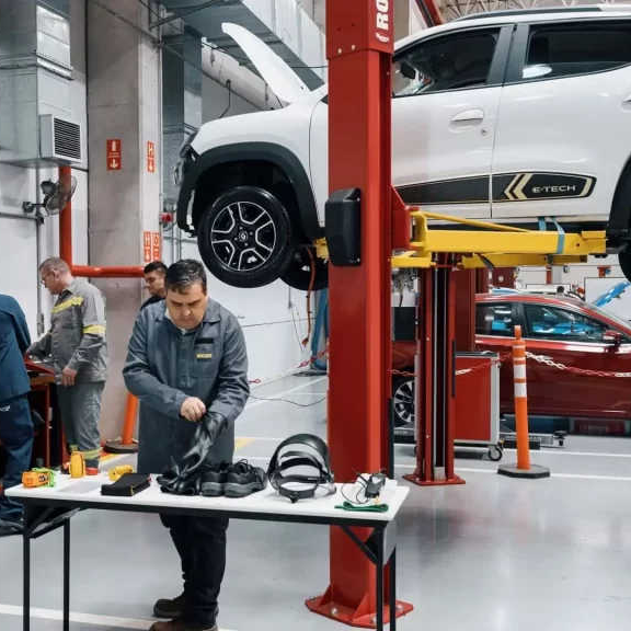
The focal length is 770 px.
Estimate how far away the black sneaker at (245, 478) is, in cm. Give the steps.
Edge pixels: (224, 482), (267, 482)
Physical size across the view: about 15.9 cm
Apparent size = 267 - 224 = 43 px
Depth = focal length * physical size / apparent size = 770 * 15.9 / 43 = 284.7 cm
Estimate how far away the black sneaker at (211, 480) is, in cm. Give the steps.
Edge pixels: (216, 464), (216, 497)
Physical size across the view: about 11.9 cm
Apparent size = 497 - 464 = 33 px
Depth = focal length * physical size / apparent size = 770 * 11.9 / 33 = 277.7 cm
